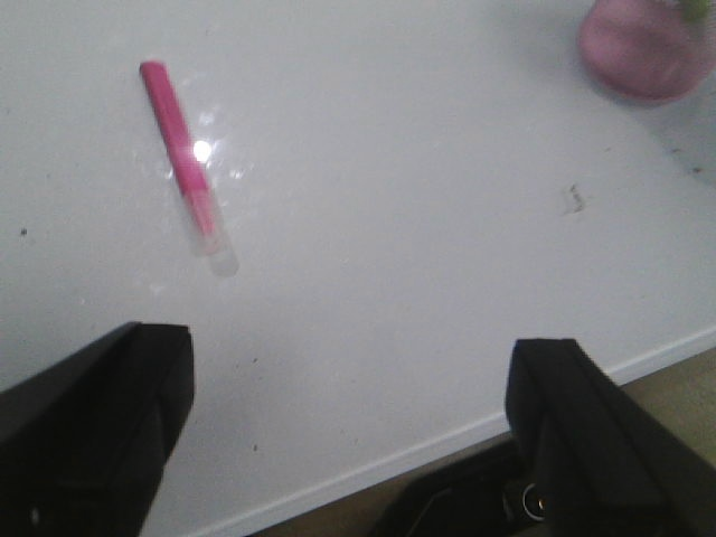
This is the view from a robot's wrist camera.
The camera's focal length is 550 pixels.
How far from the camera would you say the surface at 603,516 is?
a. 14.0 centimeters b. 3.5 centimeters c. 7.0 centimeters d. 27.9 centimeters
c.
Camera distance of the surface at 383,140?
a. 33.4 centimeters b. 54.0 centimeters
a.
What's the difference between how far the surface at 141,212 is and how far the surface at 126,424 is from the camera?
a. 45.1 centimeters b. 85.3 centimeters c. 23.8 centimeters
c.
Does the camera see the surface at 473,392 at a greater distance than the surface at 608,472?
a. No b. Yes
b.
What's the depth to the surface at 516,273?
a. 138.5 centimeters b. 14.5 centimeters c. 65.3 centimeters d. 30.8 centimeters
d.
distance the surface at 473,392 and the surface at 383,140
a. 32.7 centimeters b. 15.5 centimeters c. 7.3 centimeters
b.
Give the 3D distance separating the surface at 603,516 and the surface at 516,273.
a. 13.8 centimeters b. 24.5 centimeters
b.
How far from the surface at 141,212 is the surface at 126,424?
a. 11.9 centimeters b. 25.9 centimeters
b.
